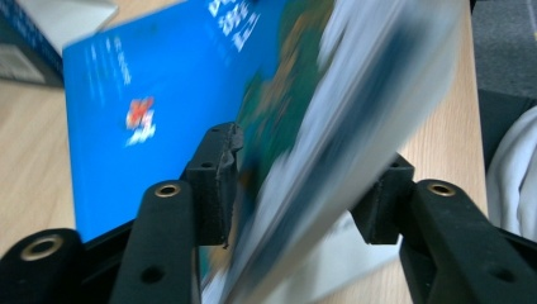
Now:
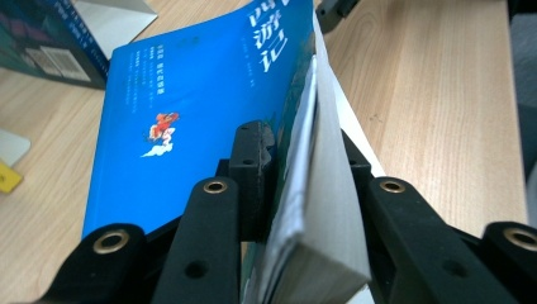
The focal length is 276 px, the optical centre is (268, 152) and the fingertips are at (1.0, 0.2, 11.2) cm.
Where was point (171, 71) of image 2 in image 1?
[133, 60]
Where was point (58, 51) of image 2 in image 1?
[6, 51]
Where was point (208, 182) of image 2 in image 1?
[161, 186]
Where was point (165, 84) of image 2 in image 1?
[130, 73]
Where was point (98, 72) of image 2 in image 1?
[52, 70]
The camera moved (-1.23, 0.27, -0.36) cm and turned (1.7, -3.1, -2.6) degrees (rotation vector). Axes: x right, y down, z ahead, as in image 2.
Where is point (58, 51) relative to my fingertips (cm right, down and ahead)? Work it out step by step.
Match in image 1: (6, 51)
Lens distortion: small
Corrected for the turn = (6, 51) rotated by (-1.7, 3.1, 2.6) degrees = (40, 54)
Disparity in x = 40 - 58 = -18 px
Pixels from centre = 40 - 268 = -228 px
Depth = (focal length * move right - pixels from centre * move ahead) / disparity = (276 * (-1.23) - (-228) * (-0.36)) / (-18) = (-339.48 - 82.08) / (-18) = -421.56 / (-18) = 23.4 cm
Right of the camera: about -18.0 cm
Down from the camera: about -8.7 cm
Offset = (right, down, depth) - fingertips = (-18.0, -8.7, 23.4) - (1.0, 0.2, 11.2) = (-19.0, -8.9, 12.2) cm
If I closed now, would that point be between the fingertips? no
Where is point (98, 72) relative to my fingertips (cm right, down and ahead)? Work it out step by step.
Match in image 1: (52, 70)
Lens distortion: small
Corrected for the turn = (52, 70) rotated by (-1.7, 3.1, 2.6) degrees = (80, 73)
Disparity in x = 80 - 98 = -18 px
Pixels from centre = 80 - 268 = -188 px
Depth = (focal length * move right - pixels from centre * move ahead) / disparity = (276 * (-1.23) - (-188) * (-0.36)) / (-18) = (-339.48 - 67.68) / (-18) = -407.16 / (-18) = 22.6 cm
Right of the camera: about -14.1 cm
Down from the camera: about -6.6 cm
Offset = (right, down, depth) - fingertips = (-14.1, -6.6, 22.6) - (1.0, 0.2, 11.2) = (-15.1, -6.8, 11.4) cm
If I closed now, would that point be between the fingertips? no
